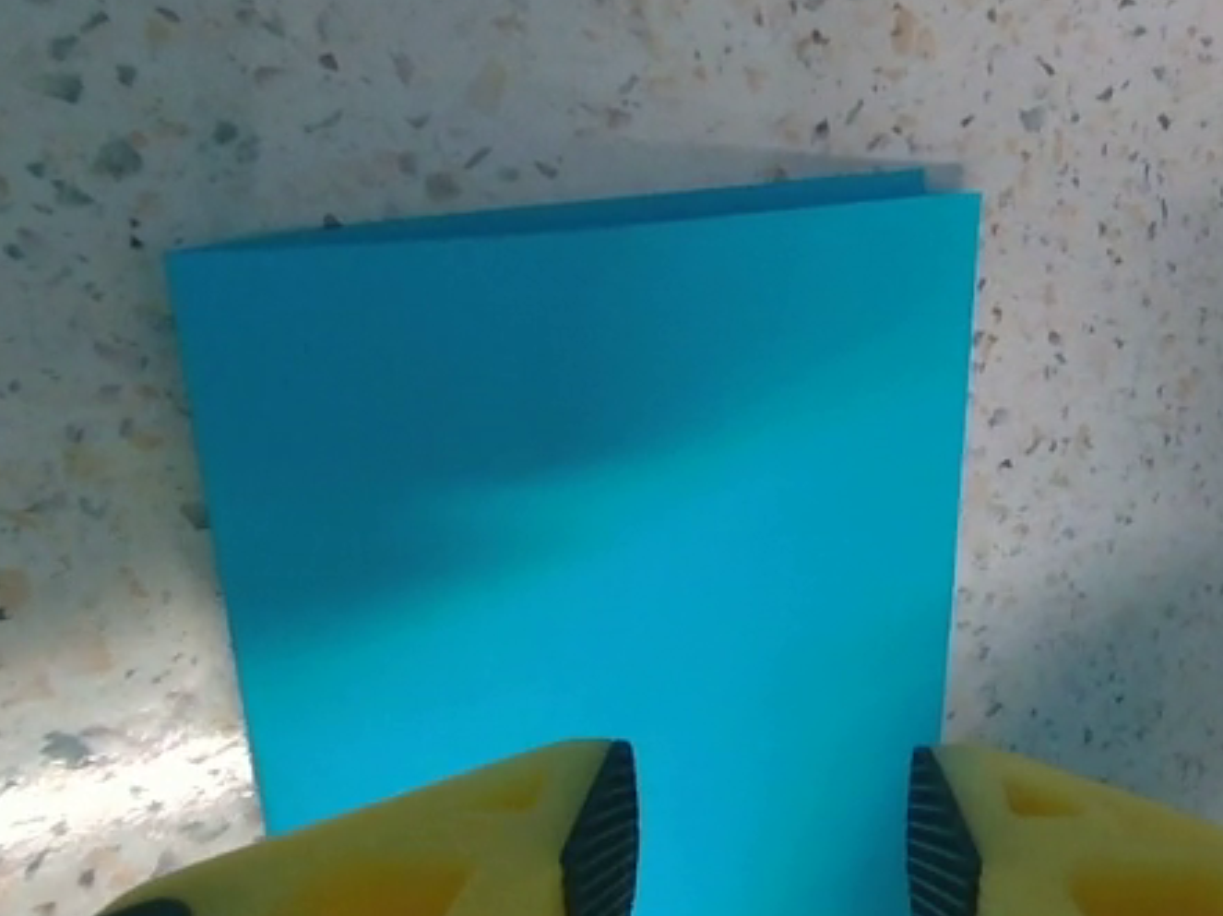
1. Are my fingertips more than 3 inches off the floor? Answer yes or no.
No
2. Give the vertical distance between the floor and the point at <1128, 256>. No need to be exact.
Its height is 0 inches.
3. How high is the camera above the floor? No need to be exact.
The camera is at 5 inches.
